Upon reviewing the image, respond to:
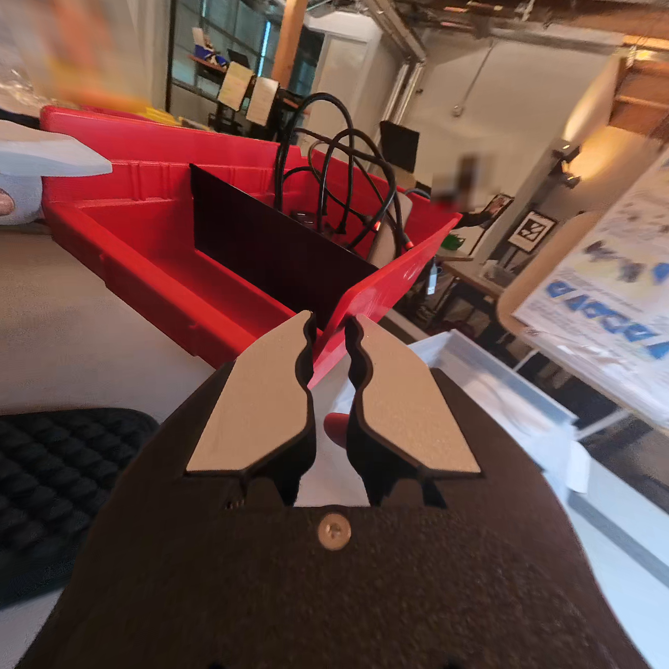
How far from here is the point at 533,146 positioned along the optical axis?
361.0cm

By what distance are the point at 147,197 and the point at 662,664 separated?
634 millimetres

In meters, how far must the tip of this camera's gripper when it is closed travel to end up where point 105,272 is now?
0.137

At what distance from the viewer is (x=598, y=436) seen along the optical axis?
1.773 m

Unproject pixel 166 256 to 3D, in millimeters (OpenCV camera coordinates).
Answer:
(-145, -67, 241)

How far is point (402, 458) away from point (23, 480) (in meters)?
0.270

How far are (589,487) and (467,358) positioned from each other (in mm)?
275

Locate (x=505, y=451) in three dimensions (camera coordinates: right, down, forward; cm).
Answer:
(4.1, 2.8, 6.7)

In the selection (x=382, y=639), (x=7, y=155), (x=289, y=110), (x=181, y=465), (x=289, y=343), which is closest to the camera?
(x=382, y=639)

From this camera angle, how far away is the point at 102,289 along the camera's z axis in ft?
1.296

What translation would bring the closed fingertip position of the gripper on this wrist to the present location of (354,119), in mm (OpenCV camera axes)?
(322, -3448, 4365)

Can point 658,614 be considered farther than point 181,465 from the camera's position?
Yes

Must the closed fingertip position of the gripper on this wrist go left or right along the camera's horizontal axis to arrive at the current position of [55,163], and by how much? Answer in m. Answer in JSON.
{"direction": "left", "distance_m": 0.154}

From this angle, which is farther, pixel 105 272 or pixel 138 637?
pixel 105 272

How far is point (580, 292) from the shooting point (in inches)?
17.44

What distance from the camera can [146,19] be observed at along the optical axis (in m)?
3.228

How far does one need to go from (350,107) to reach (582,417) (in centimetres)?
508.5

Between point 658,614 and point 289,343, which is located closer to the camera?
point 289,343

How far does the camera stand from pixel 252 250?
9.09 inches

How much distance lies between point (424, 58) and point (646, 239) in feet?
17.551

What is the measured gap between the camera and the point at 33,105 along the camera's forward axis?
448 mm

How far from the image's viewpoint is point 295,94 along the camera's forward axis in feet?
9.332

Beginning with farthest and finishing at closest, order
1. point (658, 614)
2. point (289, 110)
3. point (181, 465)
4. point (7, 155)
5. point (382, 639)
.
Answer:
point (289, 110)
point (658, 614)
point (7, 155)
point (181, 465)
point (382, 639)

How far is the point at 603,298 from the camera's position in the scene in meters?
0.429

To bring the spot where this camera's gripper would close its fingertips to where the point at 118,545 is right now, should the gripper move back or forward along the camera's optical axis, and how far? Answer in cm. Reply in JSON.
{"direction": "back", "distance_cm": 9.3}

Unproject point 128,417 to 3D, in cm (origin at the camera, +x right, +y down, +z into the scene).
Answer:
(-18.4, 7.4, 25.1)

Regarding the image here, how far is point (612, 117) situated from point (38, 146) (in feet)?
24.949
